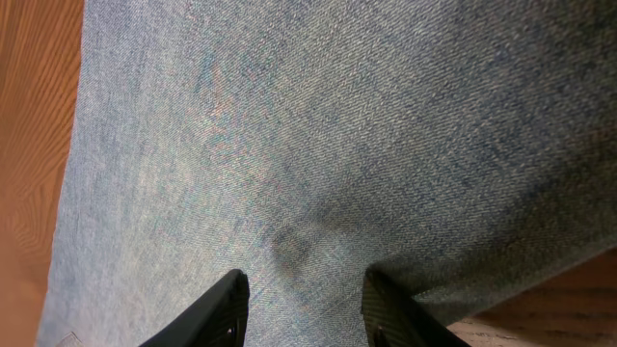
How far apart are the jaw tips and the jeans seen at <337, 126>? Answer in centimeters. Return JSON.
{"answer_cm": 4.9}

